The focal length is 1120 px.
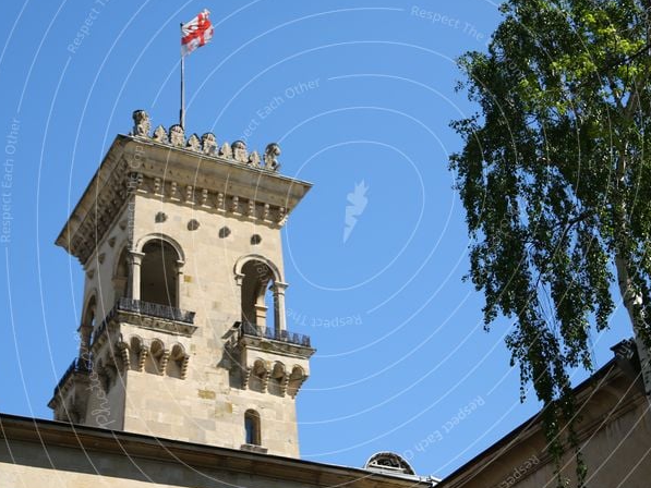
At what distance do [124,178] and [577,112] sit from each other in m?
34.1

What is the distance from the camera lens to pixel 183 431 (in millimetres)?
45271

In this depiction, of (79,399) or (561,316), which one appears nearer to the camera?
(561,316)

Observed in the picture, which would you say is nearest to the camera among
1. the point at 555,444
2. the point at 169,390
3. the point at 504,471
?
the point at 555,444

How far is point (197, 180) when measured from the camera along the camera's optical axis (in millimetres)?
51193

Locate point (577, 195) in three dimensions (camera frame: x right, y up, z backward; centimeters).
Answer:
(438, 84, -1936)

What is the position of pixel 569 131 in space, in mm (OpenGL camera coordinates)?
(4335, 2004, -19782)

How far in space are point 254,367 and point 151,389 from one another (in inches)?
185

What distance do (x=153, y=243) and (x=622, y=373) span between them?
1286 inches

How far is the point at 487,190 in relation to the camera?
20.8m

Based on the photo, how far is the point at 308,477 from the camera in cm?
2838

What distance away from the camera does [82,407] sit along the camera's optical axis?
48.8 m

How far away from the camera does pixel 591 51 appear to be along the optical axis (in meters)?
19.4

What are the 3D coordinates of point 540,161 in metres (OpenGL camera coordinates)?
(3.89, 1.49, -20.18)

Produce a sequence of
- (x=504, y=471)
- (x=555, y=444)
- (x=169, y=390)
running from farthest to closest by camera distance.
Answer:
(x=169, y=390)
(x=504, y=471)
(x=555, y=444)

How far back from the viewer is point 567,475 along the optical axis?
23.1 metres

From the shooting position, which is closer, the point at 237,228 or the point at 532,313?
the point at 532,313

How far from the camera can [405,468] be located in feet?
109

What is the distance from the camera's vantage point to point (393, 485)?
1150 inches

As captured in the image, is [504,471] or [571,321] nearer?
[571,321]

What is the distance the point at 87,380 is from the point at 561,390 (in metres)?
33.5

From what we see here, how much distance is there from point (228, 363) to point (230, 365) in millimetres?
132

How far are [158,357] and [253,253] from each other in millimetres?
7431
